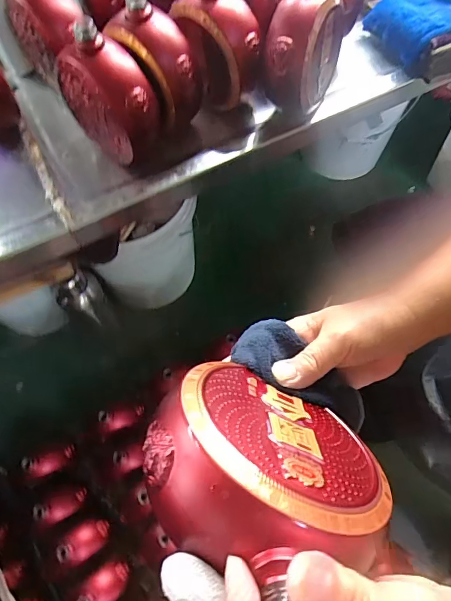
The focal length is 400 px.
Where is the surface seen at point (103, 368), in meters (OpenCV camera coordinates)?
(-0.370, 0.208, 1.225)

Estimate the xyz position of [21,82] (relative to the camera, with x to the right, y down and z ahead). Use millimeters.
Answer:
(-328, -349, 646)

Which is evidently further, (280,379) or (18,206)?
(18,206)

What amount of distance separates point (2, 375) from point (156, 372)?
0.434 meters

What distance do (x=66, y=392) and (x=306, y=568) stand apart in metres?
1.192

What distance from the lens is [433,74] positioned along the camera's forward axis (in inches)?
22.91

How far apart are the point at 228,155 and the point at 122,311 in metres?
0.721

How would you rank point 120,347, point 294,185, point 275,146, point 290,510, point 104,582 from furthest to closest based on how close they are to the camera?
point 294,185 > point 120,347 > point 104,582 > point 275,146 > point 290,510

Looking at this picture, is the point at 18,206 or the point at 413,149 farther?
the point at 413,149

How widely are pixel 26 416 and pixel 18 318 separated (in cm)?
31.5

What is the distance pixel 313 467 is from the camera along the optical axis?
0.203 metres

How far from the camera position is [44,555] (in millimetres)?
829

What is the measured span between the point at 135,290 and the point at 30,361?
0.381m

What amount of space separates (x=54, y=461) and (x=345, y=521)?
78.0 cm

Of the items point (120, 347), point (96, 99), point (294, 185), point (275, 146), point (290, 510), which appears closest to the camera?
point (290, 510)

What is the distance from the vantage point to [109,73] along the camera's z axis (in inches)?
17.43

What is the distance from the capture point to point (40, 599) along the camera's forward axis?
796mm

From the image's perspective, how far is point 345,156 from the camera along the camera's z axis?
1.245 metres

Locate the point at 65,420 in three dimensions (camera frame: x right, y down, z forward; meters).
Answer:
(-0.489, 0.368, 1.234)

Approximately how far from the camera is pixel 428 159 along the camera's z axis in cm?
133.8

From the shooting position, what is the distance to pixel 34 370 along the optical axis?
1.176 m

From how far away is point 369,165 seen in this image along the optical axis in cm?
132.0

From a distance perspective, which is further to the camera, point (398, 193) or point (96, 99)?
point (398, 193)
